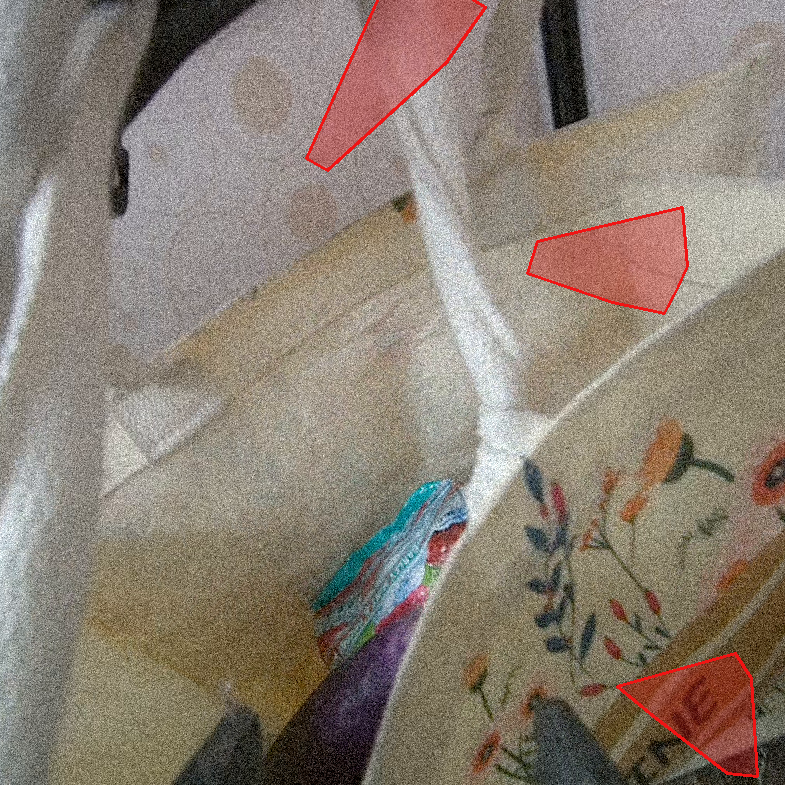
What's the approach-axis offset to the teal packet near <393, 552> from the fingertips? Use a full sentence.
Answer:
Along the gripper's pointing direction, the teal packet near <393, 552> lies ahead of the fingertips by 0.171 m.
